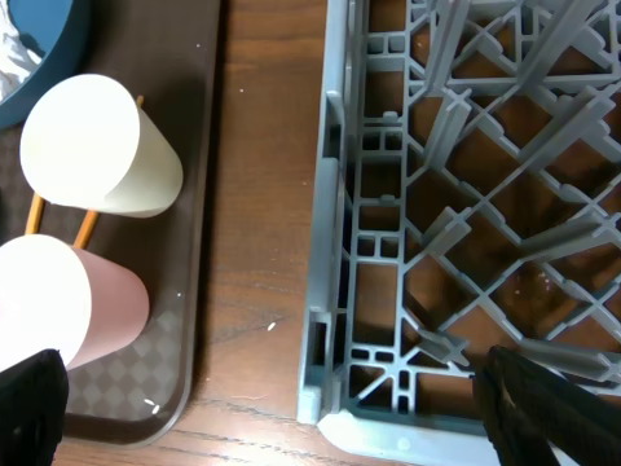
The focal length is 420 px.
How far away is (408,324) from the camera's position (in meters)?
0.25

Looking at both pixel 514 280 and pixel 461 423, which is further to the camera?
pixel 514 280

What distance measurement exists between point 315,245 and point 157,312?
15.8 cm

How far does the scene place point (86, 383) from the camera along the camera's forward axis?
0.28 meters

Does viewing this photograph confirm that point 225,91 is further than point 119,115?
Yes

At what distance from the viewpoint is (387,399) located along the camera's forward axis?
24.3 cm

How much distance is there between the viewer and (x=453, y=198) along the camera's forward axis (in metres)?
0.26

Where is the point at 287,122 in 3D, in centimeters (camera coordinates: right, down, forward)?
(-1.7, -7.7, 29.4)

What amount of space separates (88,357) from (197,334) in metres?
0.07

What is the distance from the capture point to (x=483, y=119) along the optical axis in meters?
0.26

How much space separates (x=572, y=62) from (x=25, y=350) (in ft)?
1.16

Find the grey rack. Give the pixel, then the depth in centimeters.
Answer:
[502,194], 26.4 centimeters

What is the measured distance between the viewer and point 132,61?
31.8 cm

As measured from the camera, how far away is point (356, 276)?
26.1cm

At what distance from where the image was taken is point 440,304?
25.7 centimetres

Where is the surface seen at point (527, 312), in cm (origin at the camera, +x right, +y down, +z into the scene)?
(12.2, 4.5, 25.2)

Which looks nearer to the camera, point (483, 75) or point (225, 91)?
point (483, 75)

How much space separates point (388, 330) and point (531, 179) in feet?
0.41
